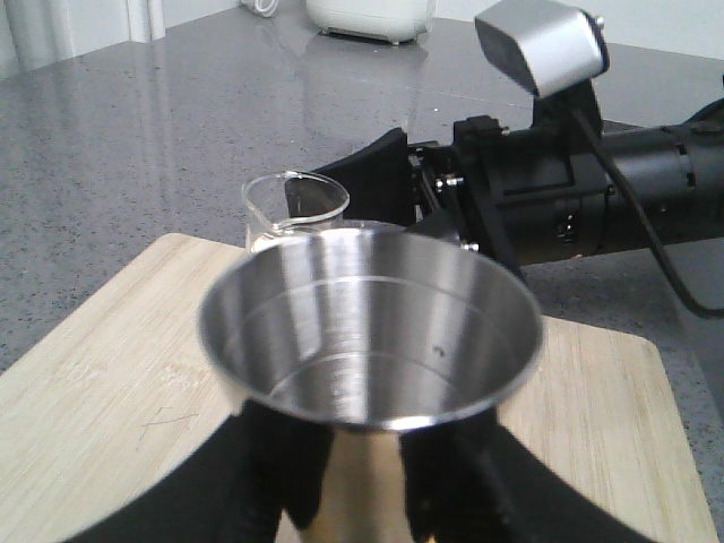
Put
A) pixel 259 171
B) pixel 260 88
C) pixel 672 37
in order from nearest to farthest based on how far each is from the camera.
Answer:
pixel 259 171, pixel 260 88, pixel 672 37

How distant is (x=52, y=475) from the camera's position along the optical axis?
19.0cm

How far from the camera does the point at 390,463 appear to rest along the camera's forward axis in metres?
0.067

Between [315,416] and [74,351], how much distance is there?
8.52 inches

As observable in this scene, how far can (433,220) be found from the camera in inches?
8.65

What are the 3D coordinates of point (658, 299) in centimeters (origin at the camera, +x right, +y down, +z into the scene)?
(19.1, 3.2, 36.4)

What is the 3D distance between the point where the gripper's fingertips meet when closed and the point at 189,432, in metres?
0.121

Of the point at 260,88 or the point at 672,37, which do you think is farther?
the point at 672,37

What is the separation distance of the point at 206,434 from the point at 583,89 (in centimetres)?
20.0

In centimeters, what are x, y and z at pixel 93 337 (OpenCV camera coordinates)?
(-12.0, 3.9, 25.0)

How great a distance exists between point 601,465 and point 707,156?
141 millimetres

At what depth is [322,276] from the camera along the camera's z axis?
0.332 feet

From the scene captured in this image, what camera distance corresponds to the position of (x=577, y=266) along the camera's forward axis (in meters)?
0.386

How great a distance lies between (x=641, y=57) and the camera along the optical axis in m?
1.122

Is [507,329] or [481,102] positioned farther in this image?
[481,102]

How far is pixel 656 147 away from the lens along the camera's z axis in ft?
0.823

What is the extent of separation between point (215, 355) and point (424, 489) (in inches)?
1.30

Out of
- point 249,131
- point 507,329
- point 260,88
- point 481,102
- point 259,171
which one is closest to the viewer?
point 507,329

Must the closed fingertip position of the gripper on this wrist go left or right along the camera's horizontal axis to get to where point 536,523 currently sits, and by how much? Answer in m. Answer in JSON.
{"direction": "right", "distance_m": 0.021}

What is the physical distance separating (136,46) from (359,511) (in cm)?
79.6

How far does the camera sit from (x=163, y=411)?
0.720 ft

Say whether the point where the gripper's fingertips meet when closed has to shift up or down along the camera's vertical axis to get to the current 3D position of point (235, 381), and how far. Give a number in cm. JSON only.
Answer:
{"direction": "up", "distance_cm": 1.6}

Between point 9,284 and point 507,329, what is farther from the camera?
point 9,284

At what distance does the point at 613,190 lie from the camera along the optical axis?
24.4cm

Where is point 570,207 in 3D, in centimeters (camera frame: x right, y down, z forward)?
(9.0, -1.8, 24.3)

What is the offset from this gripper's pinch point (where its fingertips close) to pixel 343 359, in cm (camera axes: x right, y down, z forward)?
(-0.3, -1.1, -0.7)

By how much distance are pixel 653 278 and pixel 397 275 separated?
1.120 feet
